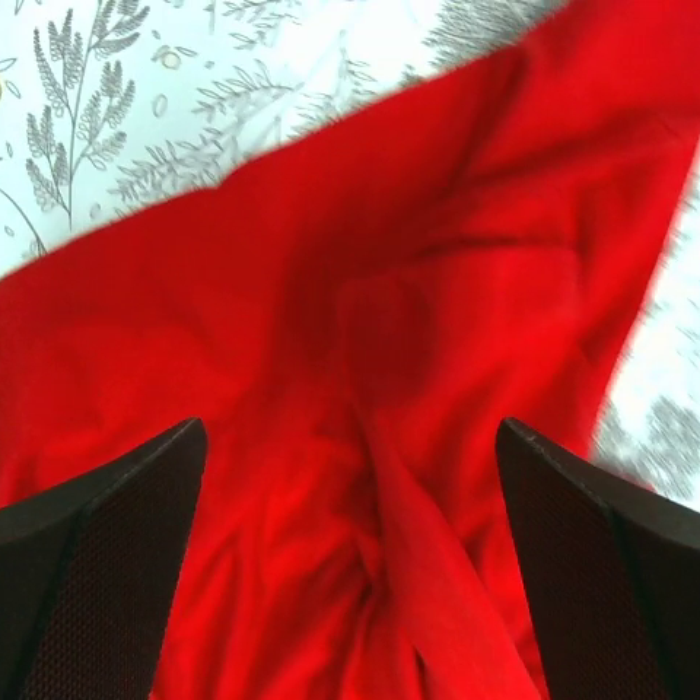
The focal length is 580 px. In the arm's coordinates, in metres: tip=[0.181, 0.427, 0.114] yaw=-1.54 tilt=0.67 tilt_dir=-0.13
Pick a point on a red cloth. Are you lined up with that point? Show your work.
Red cloth: pixel (423, 273)
Spot straight below the gripper: (324, 353)
Gap right in the image ~ 0.035 m
Gap up in the image ~ 0.035 m
Image right, in the arm's axes = (cos(yaw), sin(yaw)) = (cos(-1.54), sin(-1.54)) = (0.031, -1.000)
Image up, in the arm's axes = (-sin(yaw), cos(yaw)) = (1.000, 0.031)
Move = gap right * image right + gap up * image up = 0.035 * (0.031, -1.000) + 0.035 * (1.000, 0.031) = (0.036, -0.034) m
Target = tip + move = (0.181, 0.427) + (0.036, -0.034) = (0.217, 0.393) m
Distance to move = sqrt(0.036**2 + (-0.034)**2) = 0.050 m
Lined up (within 0.02 m)? 0.050 >= 0.02, so no
